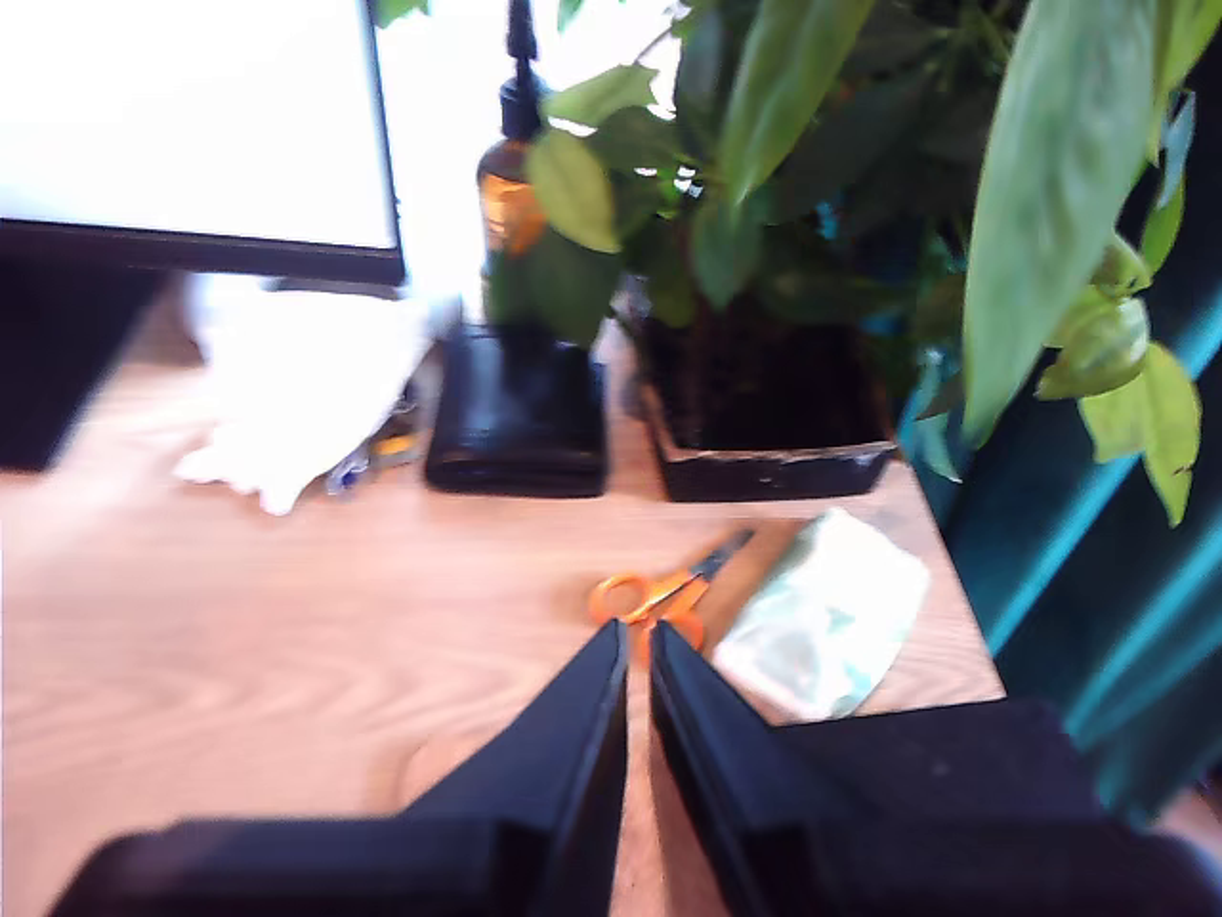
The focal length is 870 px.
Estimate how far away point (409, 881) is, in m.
0.053
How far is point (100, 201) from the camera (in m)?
0.366
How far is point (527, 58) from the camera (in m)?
0.426
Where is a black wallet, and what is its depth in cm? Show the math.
Location: (520, 430)
Opposite edges: (440, 406), (602, 416)
Apparent span = √((602 - 440)² + (416 - 406)²) = 162 px
Actual span ≈ 8.6 cm
Distance from the camera = focal length · actual span / apparent span = 870 · 8.6 / 162 = 46.2 cm
